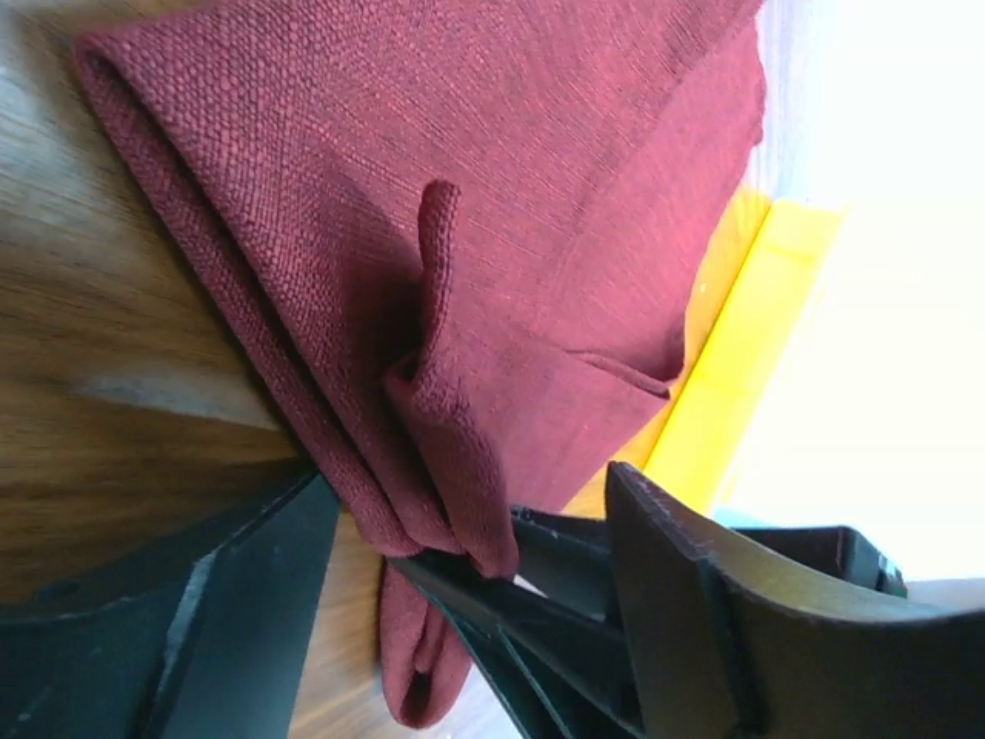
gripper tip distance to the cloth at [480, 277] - 5 centimetres
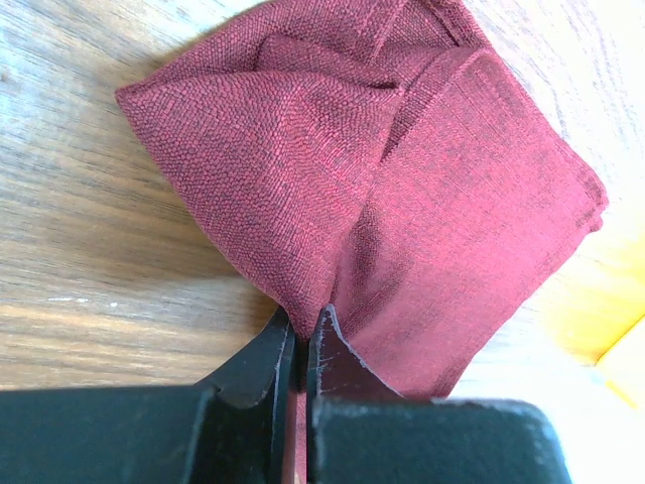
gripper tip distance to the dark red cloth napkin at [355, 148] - 6 centimetres
